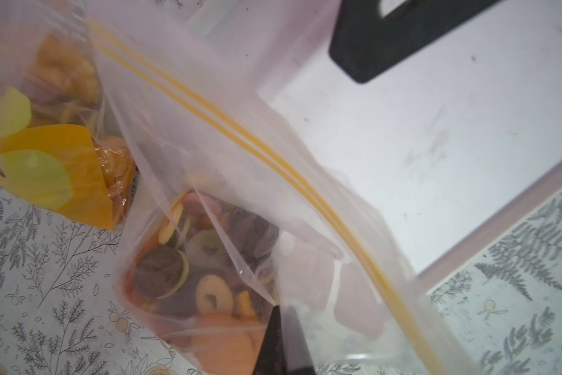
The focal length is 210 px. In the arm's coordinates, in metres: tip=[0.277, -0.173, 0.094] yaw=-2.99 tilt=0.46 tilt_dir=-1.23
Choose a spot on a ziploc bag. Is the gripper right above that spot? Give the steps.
Ziploc bag: at (267, 241)
Spot straight below the gripper: (295, 258)
Offset right in the image ≈ -0.022 m
Offset up in the image ≈ 0.014 m
Image right, in the arm's axes = (cos(yaw), sin(yaw)) = (cos(-2.99), sin(-2.99)) = (-0.989, -0.151)
Image up, in the arm's axes = (-sin(yaw), cos(yaw)) = (0.151, -0.989)
Move = offset right × image right + offset up × image up = -0.022 × (-0.989, -0.151) + 0.014 × (0.151, -0.989) = (0.024, -0.011) m
Goal = tip + move = (0.277, -0.173) + (0.024, -0.011) = (0.301, -0.184) m
Distance to move = √(0.024² + (-0.011)²) = 0.026 m
Lined up (within 0.02 m)? 0.026 ≥ 0.02, so no
